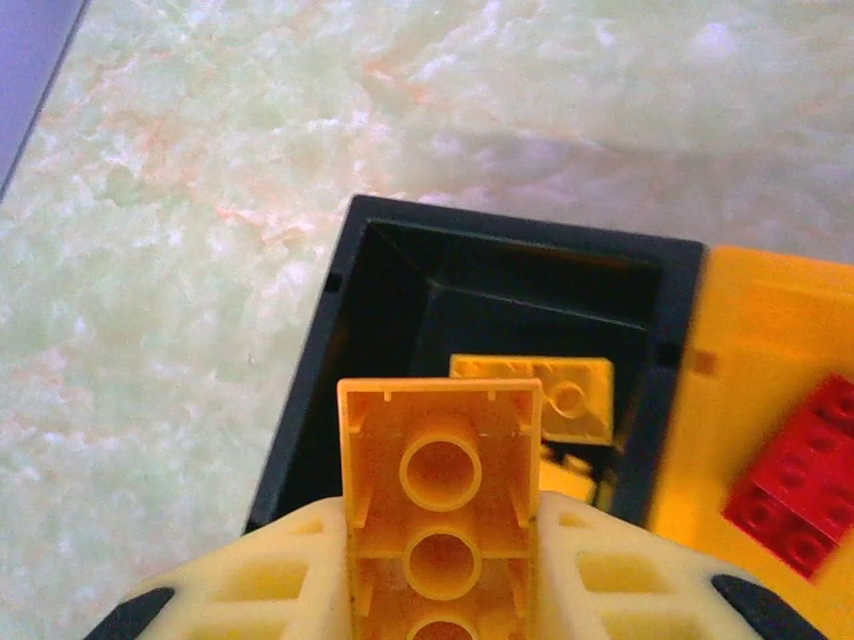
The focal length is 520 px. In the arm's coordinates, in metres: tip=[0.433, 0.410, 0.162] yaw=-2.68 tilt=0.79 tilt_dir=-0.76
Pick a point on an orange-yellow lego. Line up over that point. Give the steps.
Orange-yellow lego: pixel (441, 460)
Going straight down, the gripper lands at: (440, 524)
Error right in the image ≈ 0.002 m
Error up in the image ≈ 0.011 m
Image right, in the arm's axes = (cos(yaw), sin(yaw)) = (cos(-2.68), sin(-2.68)) = (-0.895, -0.445)
Image up, in the arm's axes = (-sin(yaw), cos(yaw)) = (0.445, -0.895)
Move = error right · image right + error up · image up = 0.002 · (-0.895, -0.445) + 0.011 · (0.445, -0.895) = (0.003, -0.011) m
New position = tip + move = (0.433, 0.410) + (0.003, -0.011) = (0.436, 0.399) m
Length of the move = √(0.003² + (-0.011)²) = 0.011 m
Already lined up (within 0.02 m)? 0.011 < 0.02, so yes
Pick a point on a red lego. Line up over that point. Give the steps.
Red lego: pixel (795, 488)
Going straight down, the gripper lands at: (440, 524)
Error right in the image ≈ 0.085 m
Error up in the image ≈ 0.002 m
Image right, in the arm's axes = (cos(yaw), sin(yaw)) = (cos(-2.68), sin(-2.68)) = (-0.895, -0.445)
Image up, in the arm's axes = (-sin(yaw), cos(yaw)) = (0.445, -0.895)
Move = error right · image right + error up · image up = 0.085 · (-0.895, -0.445) + 0.002 · (0.445, -0.895) = (-0.075, -0.040) m
New position = tip + move = (0.433, 0.410) + (-0.075, -0.040) = (0.358, 0.370) m
Length of the move = √((-0.075)² + (-0.040)²) = 0.085 m
Already lined up (within 0.02 m)? 0.085 ≥ 0.02, so no
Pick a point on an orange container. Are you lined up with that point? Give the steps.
Orange container: pixel (763, 340)
Going straight down, the gripper lands at: (440, 524)
Error right in the image ≈ 0.084 m
Error up in the image ≈ 0.053 m
Image right, in the arm's axes = (cos(yaw), sin(yaw)) = (cos(-2.68), sin(-2.68)) = (-0.895, -0.445)
Image up, in the arm's axes = (-sin(yaw), cos(yaw)) = (0.445, -0.895)
Move = error right · image right + error up · image up = 0.084 · (-0.895, -0.445) + 0.053 · (0.445, -0.895) = (-0.052, -0.085) m
New position = tip + move = (0.433, 0.410) + (-0.052, -0.085) = (0.381, 0.325) m
Length of the move = √((-0.052)² + (-0.085)²) = 0.100 m
Lined up (within 0.02 m)? 0.100 ≥ 0.02, so no
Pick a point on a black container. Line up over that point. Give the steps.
Black container: pixel (350, 334)
Going straight down, the gripper lands at: (440, 524)
Error right in the image ≈ -0.059 m
Error up in the image ≈ 0.061 m
Image right, in the arm's axes = (cos(yaw), sin(yaw)) = (cos(-2.68), sin(-2.68)) = (-0.895, -0.445)
Image up, in the arm's axes = (-sin(yaw), cos(yaw)) = (0.445, -0.895)
Move = error right · image right + error up · image up = -0.059 · (-0.895, -0.445) + 0.061 · (0.445, -0.895) = (0.080, -0.028) m
New position = tip + move = (0.433, 0.410) + (0.080, -0.028) = (0.513, 0.382) m
Length of the move = √(0.080² + (-0.028)²) = 0.085 m
Already lined up (within 0.02 m)? 0.085 ≥ 0.02, so no
